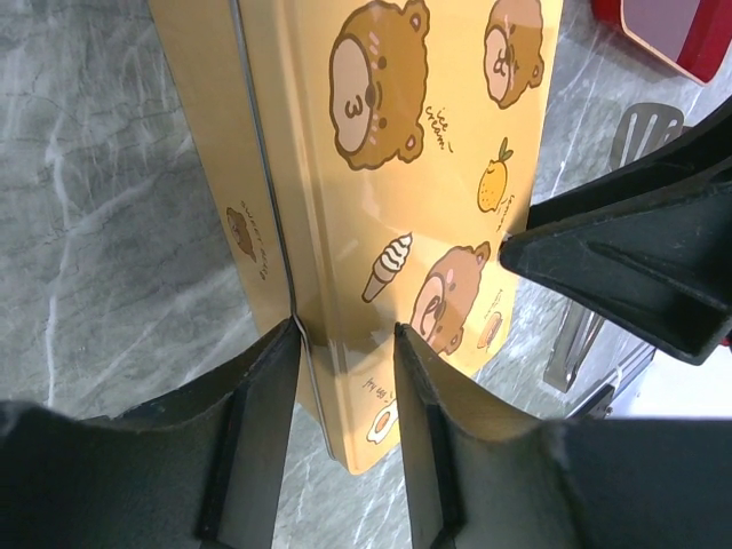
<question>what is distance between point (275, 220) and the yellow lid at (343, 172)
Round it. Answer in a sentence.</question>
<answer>I get 3 centimeters.</answer>
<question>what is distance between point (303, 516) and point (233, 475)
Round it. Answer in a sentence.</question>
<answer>I get 23 centimeters.</answer>
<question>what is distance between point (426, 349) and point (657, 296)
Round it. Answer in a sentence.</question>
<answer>I get 11 centimeters.</answer>
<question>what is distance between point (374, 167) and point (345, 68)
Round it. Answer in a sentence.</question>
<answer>I get 3 centimeters.</answer>
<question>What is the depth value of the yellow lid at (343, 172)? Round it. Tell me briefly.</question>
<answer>Close to 11 centimeters.</answer>
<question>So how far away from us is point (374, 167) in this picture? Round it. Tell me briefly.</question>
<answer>12 centimeters from the camera.</answer>
